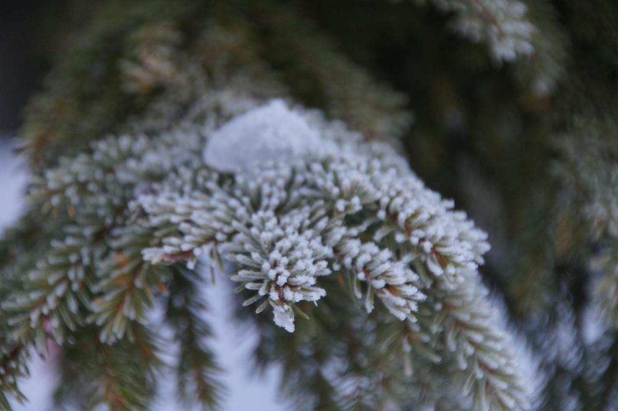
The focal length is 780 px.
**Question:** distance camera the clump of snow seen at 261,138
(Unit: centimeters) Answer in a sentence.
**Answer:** The z-distance from the camera to the clump of snow seen at 261,138 is 37.8cm.

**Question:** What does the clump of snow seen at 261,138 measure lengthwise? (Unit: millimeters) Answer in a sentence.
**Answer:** The longest visible dimension of the clump of snow seen at 261,138 is 55mm.

